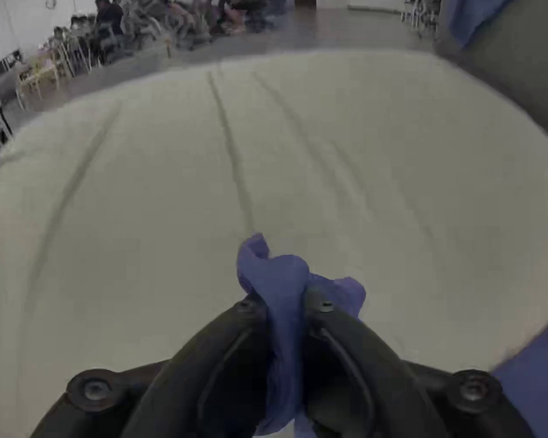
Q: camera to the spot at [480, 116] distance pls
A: Depth: 467 mm.
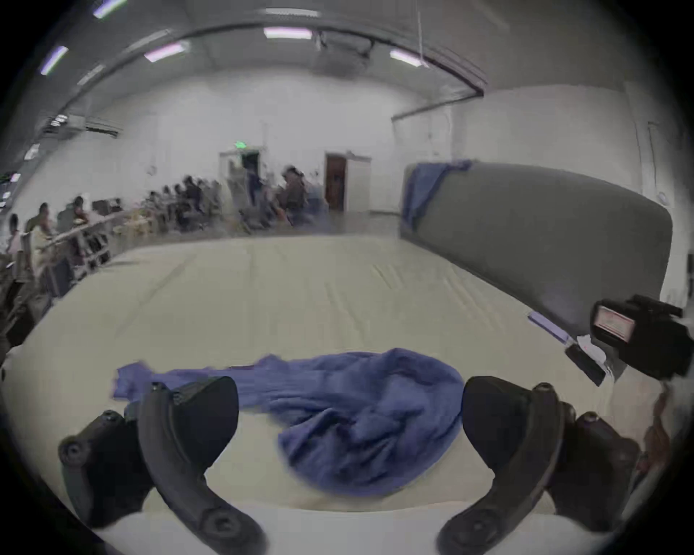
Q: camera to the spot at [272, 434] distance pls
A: Depth: 218 mm.
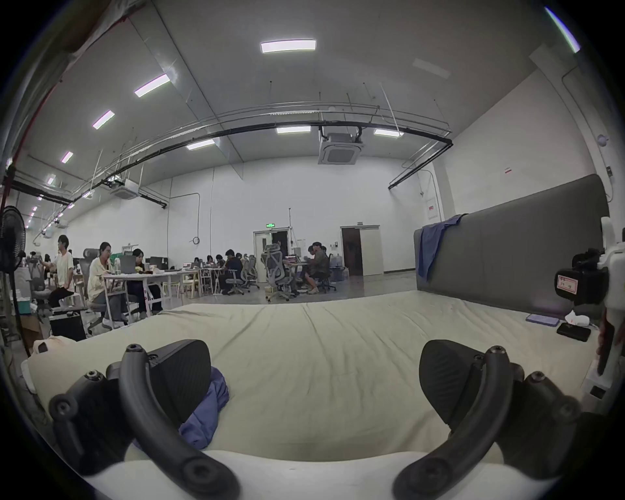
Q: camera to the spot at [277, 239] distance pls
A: Depth: 7314 mm.
